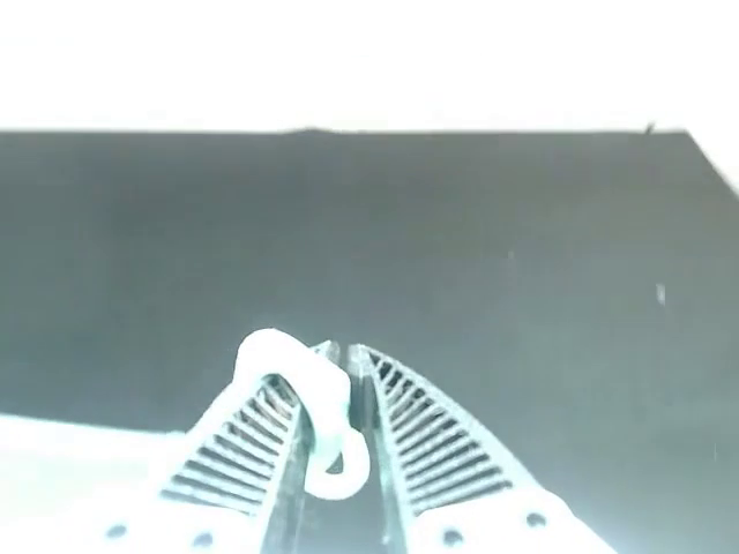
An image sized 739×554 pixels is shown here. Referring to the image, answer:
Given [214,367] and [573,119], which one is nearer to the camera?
[214,367]

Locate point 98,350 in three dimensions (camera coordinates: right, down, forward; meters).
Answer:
(-0.188, 0.048, 0.346)

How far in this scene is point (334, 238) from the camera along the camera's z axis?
0.427 m

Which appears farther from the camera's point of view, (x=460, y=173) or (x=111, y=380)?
(x=460, y=173)

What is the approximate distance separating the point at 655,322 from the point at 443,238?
181 millimetres

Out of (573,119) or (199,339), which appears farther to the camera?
(573,119)

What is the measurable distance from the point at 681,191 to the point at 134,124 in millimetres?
528

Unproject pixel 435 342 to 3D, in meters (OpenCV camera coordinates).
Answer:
(0.039, 0.048, 0.386)

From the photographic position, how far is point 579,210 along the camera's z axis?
0.487 meters

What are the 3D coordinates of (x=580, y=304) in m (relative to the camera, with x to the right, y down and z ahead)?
(0.159, 0.022, 0.422)

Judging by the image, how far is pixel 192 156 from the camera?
0.460m

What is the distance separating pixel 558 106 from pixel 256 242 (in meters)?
0.346

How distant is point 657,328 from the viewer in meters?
0.415

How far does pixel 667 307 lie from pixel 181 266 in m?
0.387

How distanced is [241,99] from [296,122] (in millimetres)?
54

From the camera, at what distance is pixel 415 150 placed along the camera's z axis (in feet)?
1.671

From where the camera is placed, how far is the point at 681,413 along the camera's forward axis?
0.372 m

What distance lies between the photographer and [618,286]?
43.6 centimetres

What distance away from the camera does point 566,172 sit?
517 millimetres

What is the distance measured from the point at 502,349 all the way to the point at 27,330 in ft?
1.079

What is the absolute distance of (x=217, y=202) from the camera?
1.410ft
